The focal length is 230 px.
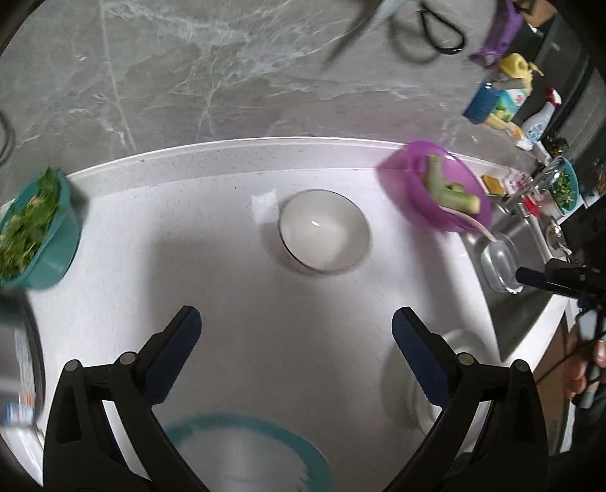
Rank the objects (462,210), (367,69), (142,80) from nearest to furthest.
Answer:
(142,80) < (367,69) < (462,210)

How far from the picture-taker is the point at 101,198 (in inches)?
11.41

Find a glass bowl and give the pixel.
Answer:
[500, 261]

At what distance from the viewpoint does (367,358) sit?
26.6 cm

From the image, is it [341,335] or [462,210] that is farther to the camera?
[462,210]

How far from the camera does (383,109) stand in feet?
1.129

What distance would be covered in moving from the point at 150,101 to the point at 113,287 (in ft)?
0.851

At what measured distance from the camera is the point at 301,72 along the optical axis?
26.1 cm

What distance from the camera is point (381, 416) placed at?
23.0 cm

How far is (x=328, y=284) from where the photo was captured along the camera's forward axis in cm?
30.5

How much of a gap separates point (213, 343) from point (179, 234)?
154mm

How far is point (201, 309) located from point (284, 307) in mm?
101

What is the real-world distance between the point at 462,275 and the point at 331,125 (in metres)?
0.358

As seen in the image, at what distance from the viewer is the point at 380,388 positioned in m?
0.249

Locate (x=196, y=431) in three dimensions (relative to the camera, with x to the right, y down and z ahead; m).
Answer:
(-0.114, 0.204, 0.184)

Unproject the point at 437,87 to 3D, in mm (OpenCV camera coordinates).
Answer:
(260, -302, 309)

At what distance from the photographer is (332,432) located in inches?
8.39
